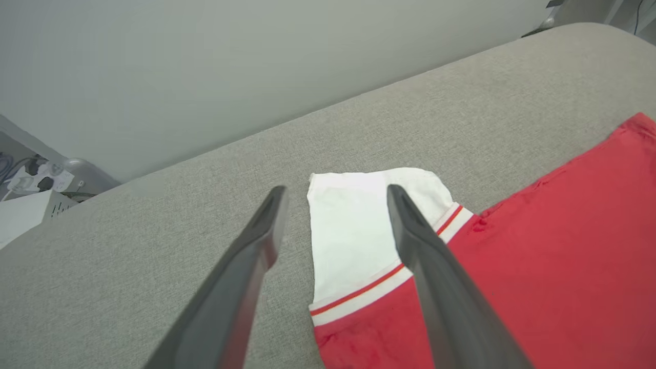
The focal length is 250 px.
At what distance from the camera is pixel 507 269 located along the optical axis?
0.203 m

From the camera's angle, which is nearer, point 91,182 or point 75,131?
point 75,131

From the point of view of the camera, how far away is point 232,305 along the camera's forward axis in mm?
62

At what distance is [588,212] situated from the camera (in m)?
0.225

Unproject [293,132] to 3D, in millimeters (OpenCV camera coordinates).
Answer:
(-43, -55, 317)

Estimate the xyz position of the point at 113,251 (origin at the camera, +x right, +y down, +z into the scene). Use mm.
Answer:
(-214, 76, 241)

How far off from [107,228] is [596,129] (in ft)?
1.856

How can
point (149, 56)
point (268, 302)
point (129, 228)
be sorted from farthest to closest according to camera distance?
point (149, 56), point (129, 228), point (268, 302)

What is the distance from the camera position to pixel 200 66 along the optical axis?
0.413m

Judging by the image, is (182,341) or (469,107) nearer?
(182,341)

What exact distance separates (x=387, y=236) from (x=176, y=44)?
0.409 metres

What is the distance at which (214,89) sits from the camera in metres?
0.456

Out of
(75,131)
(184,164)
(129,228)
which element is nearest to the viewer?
(129,228)

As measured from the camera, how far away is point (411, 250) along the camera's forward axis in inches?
3.07

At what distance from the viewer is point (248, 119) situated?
1.754 ft

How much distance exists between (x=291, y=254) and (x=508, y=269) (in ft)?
0.604

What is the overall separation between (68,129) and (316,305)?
52.4cm

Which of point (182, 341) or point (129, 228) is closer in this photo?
point (182, 341)

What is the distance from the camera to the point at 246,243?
7.6cm

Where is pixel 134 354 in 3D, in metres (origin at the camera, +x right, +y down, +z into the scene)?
(-0.155, 0.145, 0.191)

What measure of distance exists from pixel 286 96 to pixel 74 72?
0.336m

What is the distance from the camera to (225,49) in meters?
0.406

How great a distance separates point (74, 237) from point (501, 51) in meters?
0.635
